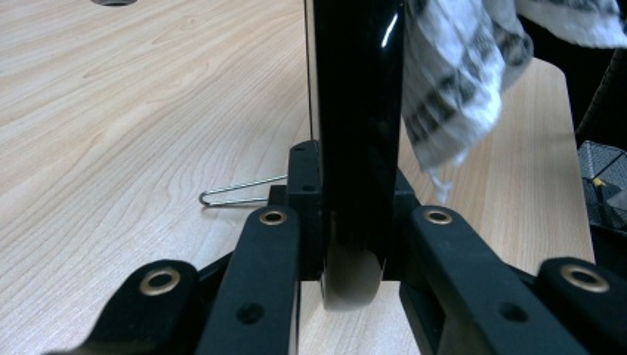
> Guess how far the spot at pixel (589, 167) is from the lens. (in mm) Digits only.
1234
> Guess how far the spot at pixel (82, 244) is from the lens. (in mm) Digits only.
177
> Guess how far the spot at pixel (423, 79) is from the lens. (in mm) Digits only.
126
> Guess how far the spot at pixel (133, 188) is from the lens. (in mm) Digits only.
205
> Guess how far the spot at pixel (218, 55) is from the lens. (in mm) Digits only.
318
